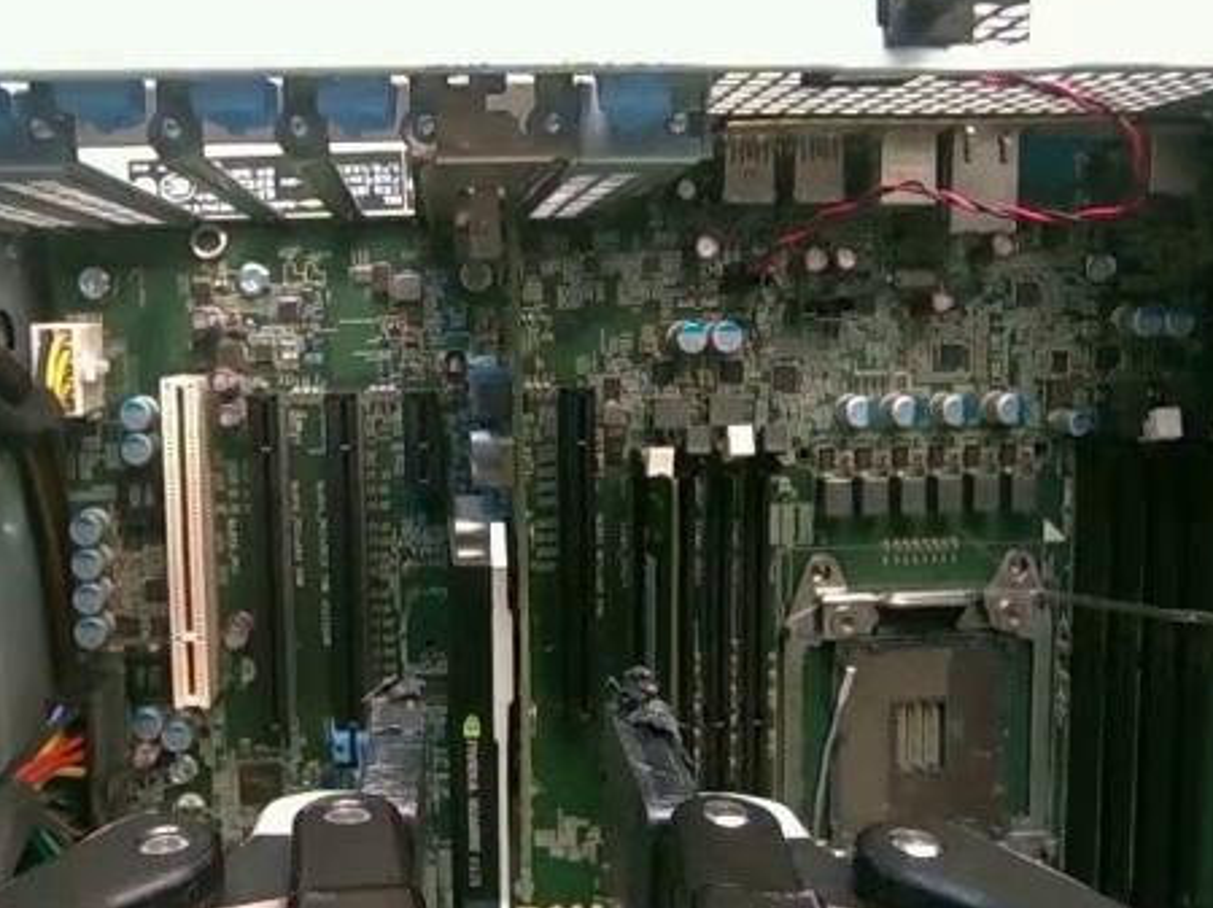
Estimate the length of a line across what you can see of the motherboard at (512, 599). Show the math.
Physical span ≈ 26.9 cm
Edge pixels: (105, 664), (1077, 511)
Span in pixels = √((1077 − 105)² + (664 − 511)²) = 984 px
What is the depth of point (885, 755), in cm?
29.4
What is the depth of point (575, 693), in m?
0.289
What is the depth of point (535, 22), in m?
0.130
